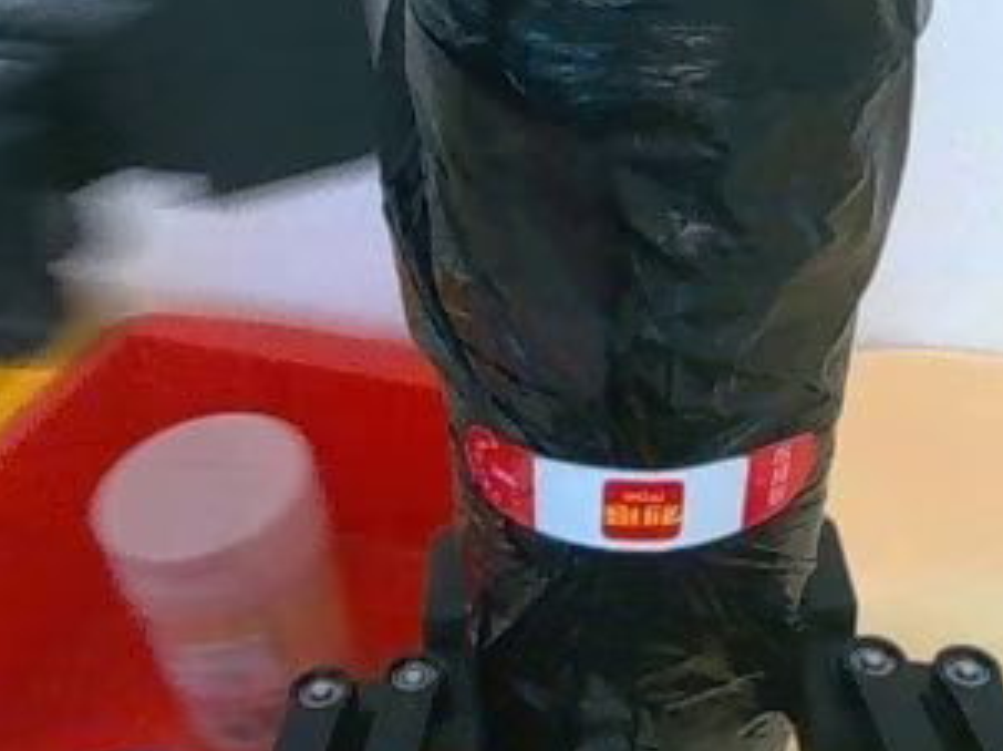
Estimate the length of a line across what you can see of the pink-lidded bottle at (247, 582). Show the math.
Physical span ~ 4.6 cm
Edges: (149, 632), (330, 541)
Span in the image = sqrt((330 - 149)**2 + (632 - 541)**2) = 203 px
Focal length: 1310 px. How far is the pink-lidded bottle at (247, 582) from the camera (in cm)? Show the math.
Distance = focal length * physical span / span in the image = 1310 * 4.6 / 203 = 29.7 cm
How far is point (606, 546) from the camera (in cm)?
13.8
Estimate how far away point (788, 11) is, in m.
0.102
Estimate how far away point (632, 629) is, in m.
0.143
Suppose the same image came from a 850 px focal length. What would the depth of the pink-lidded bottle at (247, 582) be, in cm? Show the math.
Distance = focal length * physical span / span in the image = 850 * 4.6 / 203 = 19.3 cm
